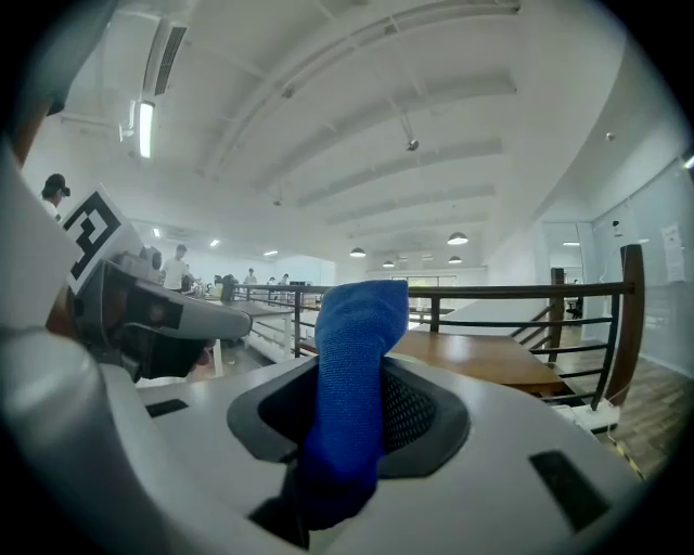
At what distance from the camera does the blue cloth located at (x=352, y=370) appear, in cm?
7.8

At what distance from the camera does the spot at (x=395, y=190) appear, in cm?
378.1

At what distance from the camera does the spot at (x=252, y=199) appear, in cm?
382.4

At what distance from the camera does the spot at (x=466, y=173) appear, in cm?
280.0

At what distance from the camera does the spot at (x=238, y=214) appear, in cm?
376.5

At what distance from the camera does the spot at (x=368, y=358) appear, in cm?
8.2

